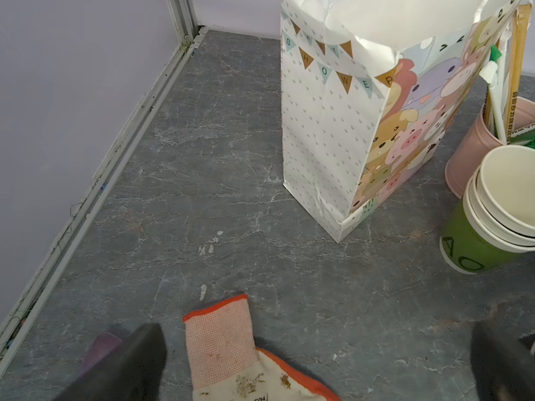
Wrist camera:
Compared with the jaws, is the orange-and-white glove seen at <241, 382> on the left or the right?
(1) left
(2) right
1
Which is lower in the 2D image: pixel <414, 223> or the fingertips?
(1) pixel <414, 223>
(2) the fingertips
2
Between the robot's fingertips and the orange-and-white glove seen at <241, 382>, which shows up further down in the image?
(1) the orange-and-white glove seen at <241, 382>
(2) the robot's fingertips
1
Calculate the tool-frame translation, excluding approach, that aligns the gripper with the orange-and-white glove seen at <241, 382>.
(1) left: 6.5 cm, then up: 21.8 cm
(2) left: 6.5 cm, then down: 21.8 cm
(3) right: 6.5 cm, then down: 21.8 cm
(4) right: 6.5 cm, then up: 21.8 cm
2
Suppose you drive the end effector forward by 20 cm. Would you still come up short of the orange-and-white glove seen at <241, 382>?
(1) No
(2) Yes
1
